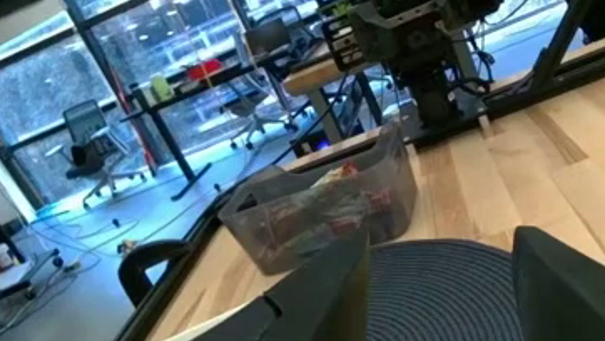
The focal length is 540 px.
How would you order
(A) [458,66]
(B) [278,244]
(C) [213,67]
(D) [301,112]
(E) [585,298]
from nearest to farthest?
(E) [585,298], (B) [278,244], (A) [458,66], (D) [301,112], (C) [213,67]

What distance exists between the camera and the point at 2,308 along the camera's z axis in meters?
3.995

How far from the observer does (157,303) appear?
0.652 meters

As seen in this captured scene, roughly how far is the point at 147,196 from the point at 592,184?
4559mm

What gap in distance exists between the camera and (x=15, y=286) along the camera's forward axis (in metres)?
4.024

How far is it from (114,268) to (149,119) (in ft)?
4.665

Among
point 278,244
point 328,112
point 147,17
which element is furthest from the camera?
point 147,17

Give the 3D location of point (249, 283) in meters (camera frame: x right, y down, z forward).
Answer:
(-0.054, 0.122, 0.607)

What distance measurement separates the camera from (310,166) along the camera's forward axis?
85.5cm

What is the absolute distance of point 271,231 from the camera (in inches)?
22.89

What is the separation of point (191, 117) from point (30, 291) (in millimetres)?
1668

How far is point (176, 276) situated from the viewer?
0.701 meters

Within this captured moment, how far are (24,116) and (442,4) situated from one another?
209.44 inches

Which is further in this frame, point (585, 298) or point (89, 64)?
point (89, 64)

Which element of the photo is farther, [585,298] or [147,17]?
[147,17]

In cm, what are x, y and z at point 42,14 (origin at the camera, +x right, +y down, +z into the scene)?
(-217.0, -133.1, 497.8)

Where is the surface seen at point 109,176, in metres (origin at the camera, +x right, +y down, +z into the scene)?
(-1.632, 0.048, 5.010)

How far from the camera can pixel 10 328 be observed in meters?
3.662

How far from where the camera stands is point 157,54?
4.870m

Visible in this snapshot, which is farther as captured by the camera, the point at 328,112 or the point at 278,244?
the point at 328,112

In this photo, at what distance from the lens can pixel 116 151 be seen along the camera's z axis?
196.73 inches

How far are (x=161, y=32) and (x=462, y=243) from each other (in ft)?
15.418

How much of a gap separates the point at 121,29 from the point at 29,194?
1.704 metres
